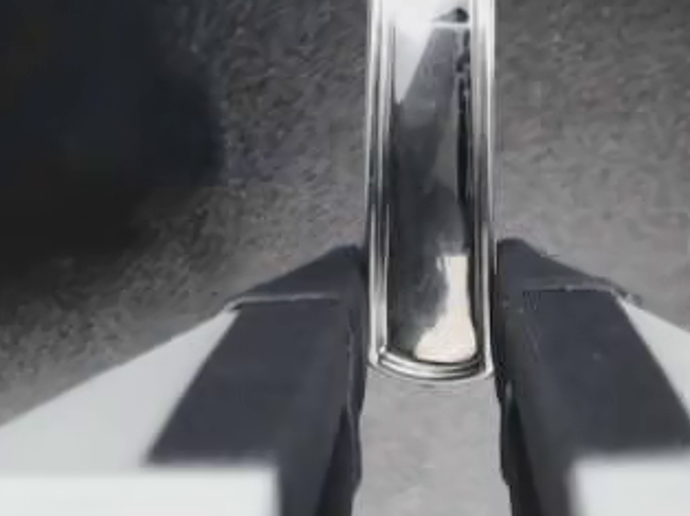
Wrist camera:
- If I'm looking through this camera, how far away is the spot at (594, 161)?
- Around 22.8 centimeters
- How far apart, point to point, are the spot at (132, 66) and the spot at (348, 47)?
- Around 3.3 centimeters
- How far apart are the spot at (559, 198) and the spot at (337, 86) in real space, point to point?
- Around 4.2 centimeters
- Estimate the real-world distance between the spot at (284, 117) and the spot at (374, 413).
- Around 5.0 centimeters
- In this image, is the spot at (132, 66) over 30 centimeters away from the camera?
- No
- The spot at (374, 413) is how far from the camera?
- Around 22.5 centimeters
